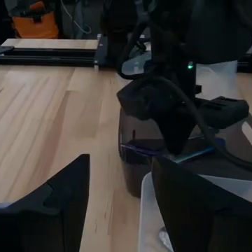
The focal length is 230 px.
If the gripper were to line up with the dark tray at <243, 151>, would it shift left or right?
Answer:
Right
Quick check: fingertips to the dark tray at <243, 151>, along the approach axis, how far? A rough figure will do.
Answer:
0.22 m
